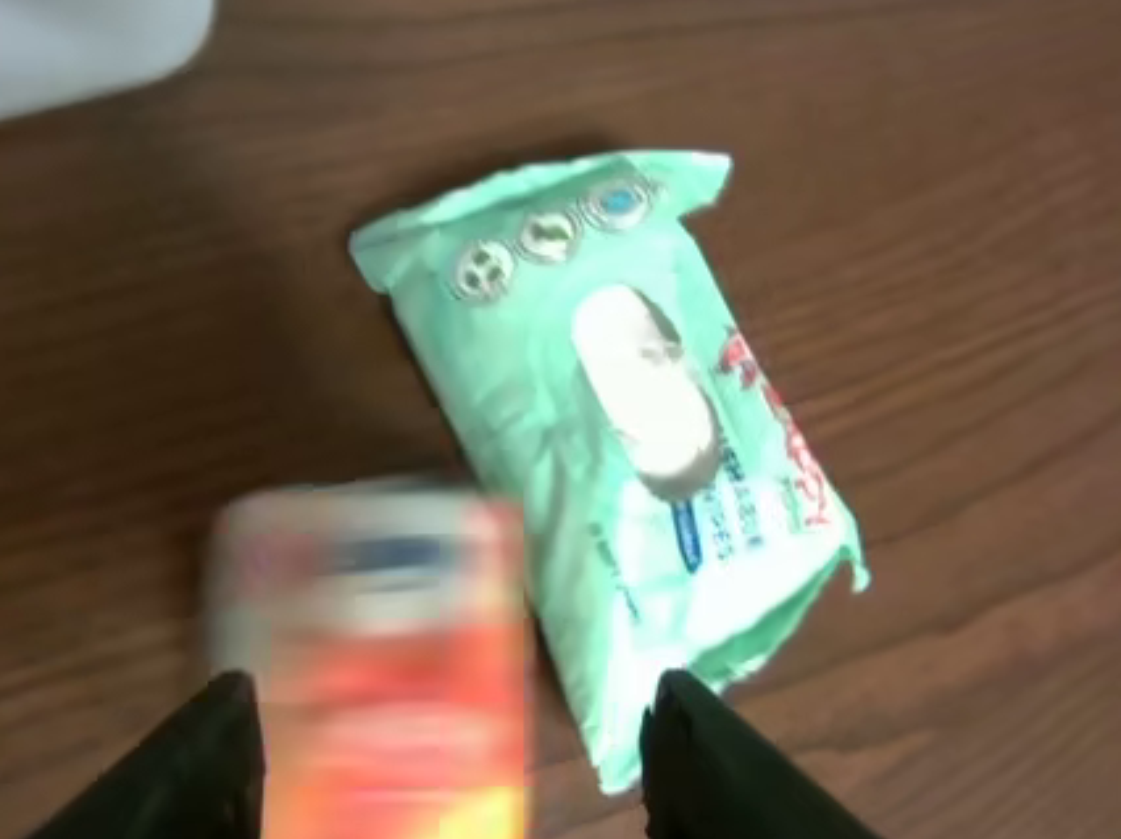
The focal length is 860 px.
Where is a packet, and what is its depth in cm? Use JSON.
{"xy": [611, 406], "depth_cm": 16.2}
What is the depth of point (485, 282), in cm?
16.8
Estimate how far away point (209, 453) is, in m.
0.175
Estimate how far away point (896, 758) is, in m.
0.205
